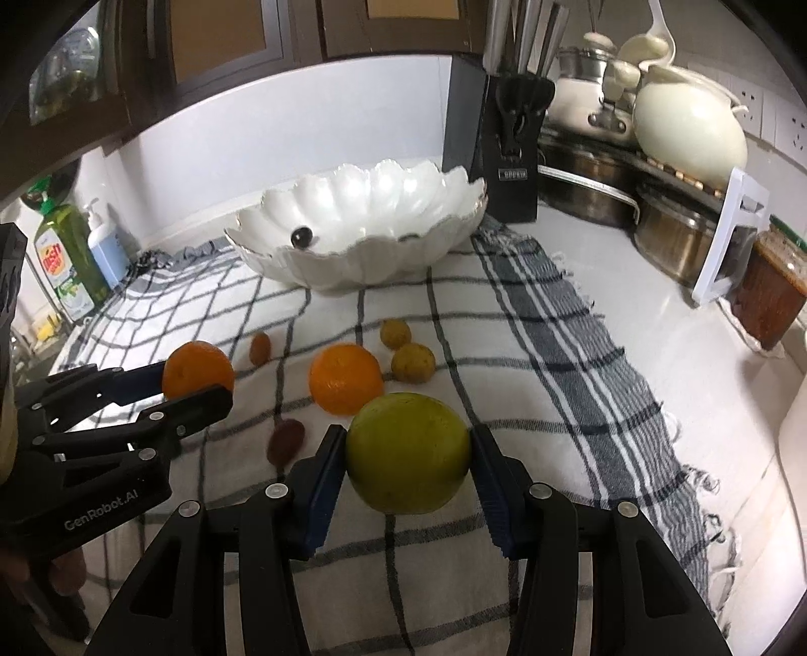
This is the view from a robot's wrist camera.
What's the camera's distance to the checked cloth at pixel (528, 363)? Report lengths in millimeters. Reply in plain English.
The camera sees the checked cloth at pixel (528, 363) at a depth of 209 mm.

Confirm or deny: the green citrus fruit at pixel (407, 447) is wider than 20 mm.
yes

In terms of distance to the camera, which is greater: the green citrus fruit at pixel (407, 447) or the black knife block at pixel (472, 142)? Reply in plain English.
Measured from the camera, the farther of the green citrus fruit at pixel (407, 447) and the black knife block at pixel (472, 142) is the black knife block.

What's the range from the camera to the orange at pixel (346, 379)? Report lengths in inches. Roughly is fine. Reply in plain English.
The depth of the orange at pixel (346, 379) is 7 in.

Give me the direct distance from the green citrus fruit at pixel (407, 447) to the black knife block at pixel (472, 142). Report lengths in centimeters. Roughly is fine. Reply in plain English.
The green citrus fruit at pixel (407, 447) and the black knife block at pixel (472, 142) sit about 36 cm from each other.

